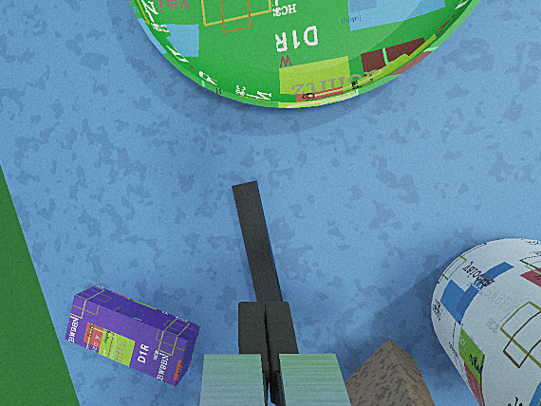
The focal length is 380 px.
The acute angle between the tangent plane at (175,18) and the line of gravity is 55 deg.
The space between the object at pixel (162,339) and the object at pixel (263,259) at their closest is 3.9 cm.
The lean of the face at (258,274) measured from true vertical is 90 deg.
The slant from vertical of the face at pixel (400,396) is 0 deg.
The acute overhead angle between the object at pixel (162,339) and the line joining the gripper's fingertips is 16 deg.
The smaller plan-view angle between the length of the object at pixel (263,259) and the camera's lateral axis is 78 deg.
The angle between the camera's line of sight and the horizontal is 80 deg.
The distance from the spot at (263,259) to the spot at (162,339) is 7.2 cm.
